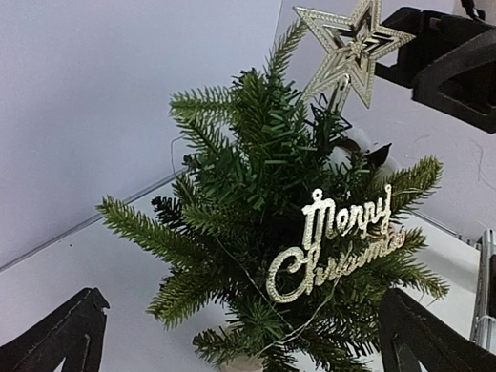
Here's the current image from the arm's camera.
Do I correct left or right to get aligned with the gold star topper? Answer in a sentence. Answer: I'd say right.
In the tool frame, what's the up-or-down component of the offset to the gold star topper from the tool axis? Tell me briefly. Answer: Just 6.5 cm up.
